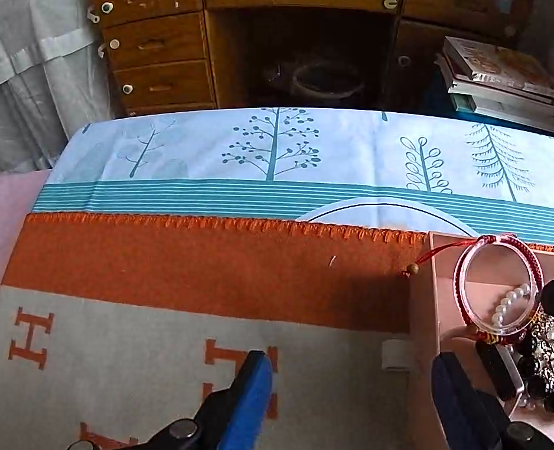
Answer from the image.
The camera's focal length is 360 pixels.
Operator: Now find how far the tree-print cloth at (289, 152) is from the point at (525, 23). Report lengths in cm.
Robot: ~86.2 cm
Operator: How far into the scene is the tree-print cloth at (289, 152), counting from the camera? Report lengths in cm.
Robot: I'd say 31.0 cm.
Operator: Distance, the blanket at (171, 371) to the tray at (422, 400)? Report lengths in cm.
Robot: Roughly 14.8 cm in a straight line.
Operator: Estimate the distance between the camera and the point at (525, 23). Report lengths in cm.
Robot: Roughly 68.1 cm.
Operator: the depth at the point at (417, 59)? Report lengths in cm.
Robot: Around 85.1 cm.
